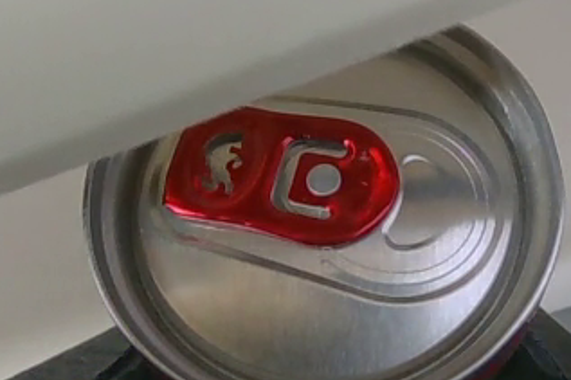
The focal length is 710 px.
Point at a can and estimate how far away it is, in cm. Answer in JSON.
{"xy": [326, 254], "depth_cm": 9.8}
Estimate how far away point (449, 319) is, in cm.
9.7
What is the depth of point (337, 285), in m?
0.098
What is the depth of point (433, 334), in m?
0.097
